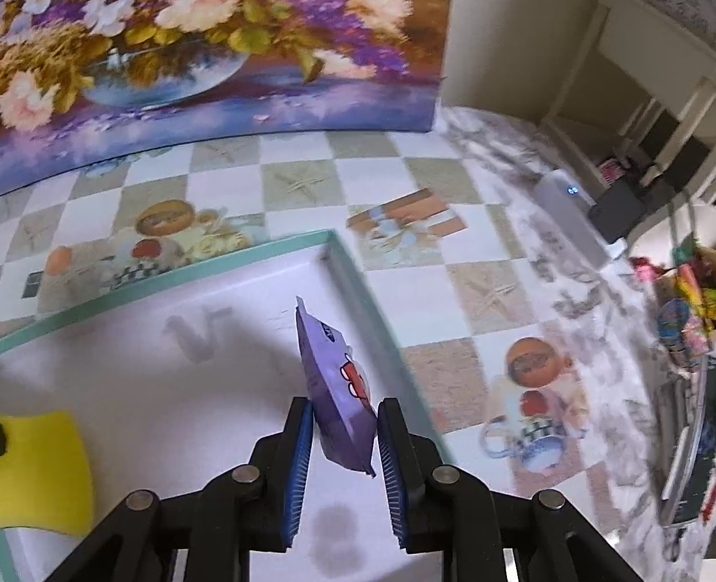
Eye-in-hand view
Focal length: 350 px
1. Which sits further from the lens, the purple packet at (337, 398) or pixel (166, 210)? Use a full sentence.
As for pixel (166, 210) and the purple packet at (337, 398), the farther away is pixel (166, 210).
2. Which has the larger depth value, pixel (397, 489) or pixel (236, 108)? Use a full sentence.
Depth comparison of pixel (397, 489) and pixel (236, 108): the farther is pixel (236, 108).
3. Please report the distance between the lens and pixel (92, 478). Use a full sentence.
Pixel (92, 478) is at a depth of 14.6 cm.
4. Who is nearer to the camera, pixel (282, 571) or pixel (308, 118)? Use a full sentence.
Looking at pixel (282, 571) and pixel (308, 118), what sits nearer the lens is pixel (282, 571).
